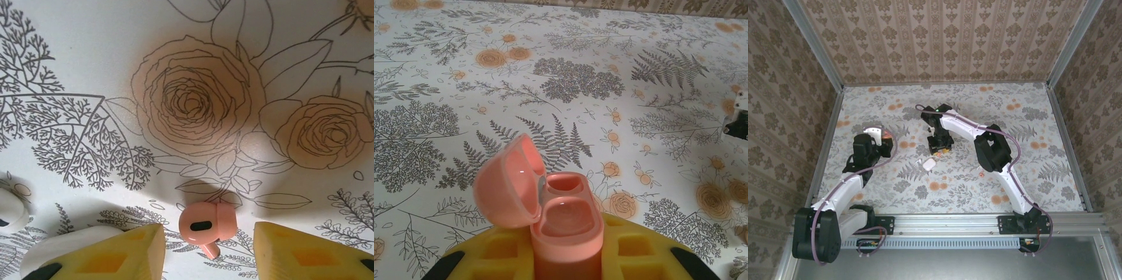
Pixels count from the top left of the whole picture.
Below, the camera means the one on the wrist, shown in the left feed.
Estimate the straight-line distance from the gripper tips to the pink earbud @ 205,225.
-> 0.4 cm.
